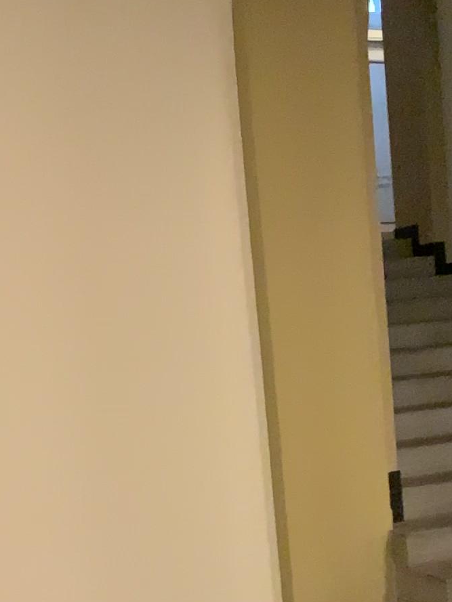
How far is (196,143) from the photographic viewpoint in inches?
191

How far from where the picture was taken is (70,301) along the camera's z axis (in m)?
4.58

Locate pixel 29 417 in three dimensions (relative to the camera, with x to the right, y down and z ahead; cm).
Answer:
(-80, 48, 449)

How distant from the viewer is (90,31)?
4685 millimetres

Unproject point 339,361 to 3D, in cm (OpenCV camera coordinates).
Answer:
(52, 28, 494)

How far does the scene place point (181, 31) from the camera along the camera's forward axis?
484 centimetres

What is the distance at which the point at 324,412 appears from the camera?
488 centimetres

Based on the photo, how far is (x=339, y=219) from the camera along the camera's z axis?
4.96 meters

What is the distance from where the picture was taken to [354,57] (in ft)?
16.3

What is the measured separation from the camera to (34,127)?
15.0ft

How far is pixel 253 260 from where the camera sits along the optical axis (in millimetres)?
4864

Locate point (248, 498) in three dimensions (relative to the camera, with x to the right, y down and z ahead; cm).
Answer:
(10, 89, 484)
